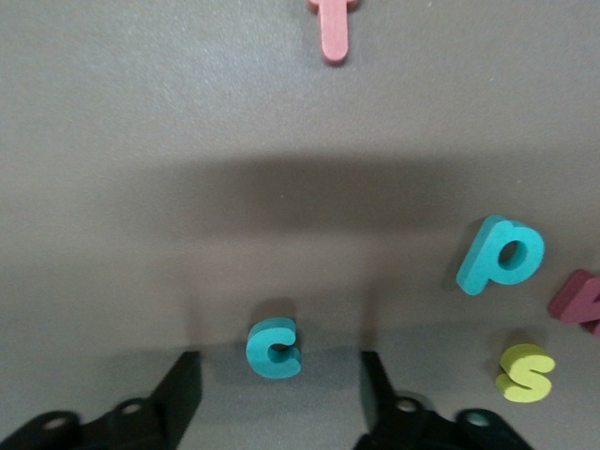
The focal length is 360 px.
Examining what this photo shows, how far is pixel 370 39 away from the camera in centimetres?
11.8

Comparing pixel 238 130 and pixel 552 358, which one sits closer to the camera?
pixel 238 130

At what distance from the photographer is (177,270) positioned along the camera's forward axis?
0.463ft

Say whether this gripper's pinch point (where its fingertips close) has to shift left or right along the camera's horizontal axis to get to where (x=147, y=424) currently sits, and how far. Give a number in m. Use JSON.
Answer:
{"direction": "left", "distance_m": 0.034}

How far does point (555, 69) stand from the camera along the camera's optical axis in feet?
0.40

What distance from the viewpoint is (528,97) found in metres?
0.12

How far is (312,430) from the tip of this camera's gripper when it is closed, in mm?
34

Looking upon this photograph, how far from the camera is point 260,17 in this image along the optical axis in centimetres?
11.6

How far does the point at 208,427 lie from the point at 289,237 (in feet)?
0.32

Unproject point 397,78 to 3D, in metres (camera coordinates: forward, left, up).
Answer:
(0.122, -0.032, 0.051)

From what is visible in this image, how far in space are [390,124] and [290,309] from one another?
3.17 inches

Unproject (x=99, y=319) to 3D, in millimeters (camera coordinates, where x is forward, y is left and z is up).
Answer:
(147, 83, -37)

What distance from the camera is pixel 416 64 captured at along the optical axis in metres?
0.12

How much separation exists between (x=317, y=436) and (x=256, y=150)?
5.17 inches

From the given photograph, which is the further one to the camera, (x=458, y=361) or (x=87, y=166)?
(x=458, y=361)

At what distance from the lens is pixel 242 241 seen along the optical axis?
138 mm

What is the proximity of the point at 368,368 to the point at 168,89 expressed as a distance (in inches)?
4.88

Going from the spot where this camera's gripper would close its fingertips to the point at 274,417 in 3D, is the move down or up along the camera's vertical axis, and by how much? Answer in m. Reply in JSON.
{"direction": "down", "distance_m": 0.023}

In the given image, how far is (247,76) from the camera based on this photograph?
0.397 ft

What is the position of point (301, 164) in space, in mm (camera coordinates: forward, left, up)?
(130, 1, 23)

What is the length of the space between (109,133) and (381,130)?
0.311ft

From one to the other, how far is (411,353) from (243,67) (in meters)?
0.13

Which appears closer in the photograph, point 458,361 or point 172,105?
point 172,105

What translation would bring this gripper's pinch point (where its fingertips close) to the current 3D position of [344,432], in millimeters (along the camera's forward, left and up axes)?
(2, -29, -31)

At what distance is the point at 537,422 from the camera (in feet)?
0.55
